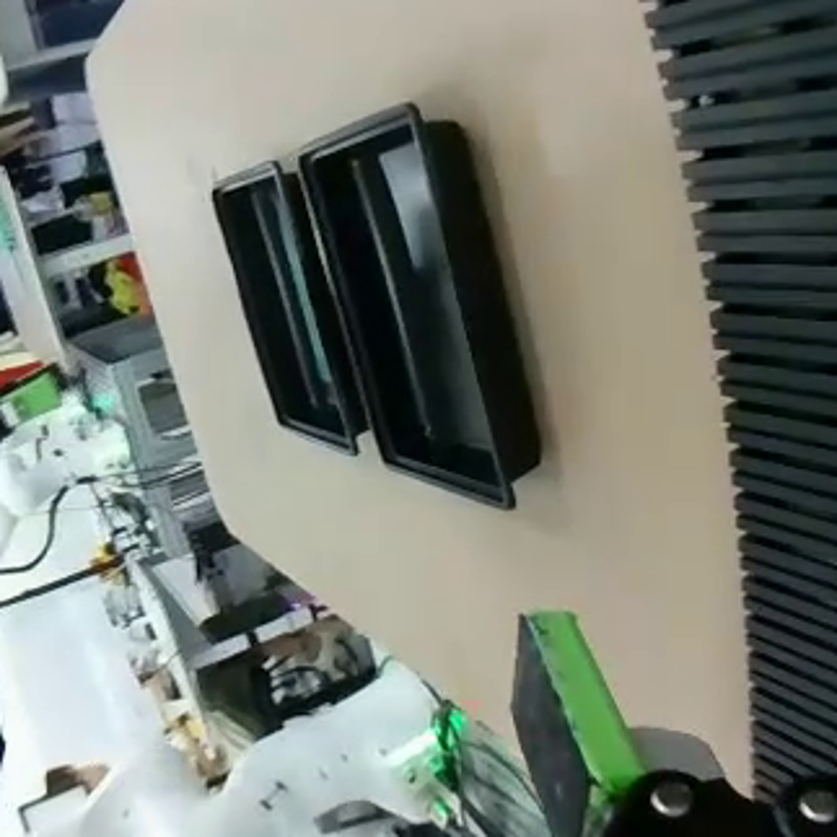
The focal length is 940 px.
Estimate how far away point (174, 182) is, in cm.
85.2
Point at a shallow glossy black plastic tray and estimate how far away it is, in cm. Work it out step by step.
Location: (389, 182)
Opposite edges: (372, 117), (477, 499)
Apparent span = sqrt((477 - 372)^2 + (499 - 117)^2) = 396 px
Physical span: about 19.4 cm
Depth = focal length * physical span / apparent span = 940 * 19.4 / 396 = 46.1 cm
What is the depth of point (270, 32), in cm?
55.8
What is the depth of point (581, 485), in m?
0.420
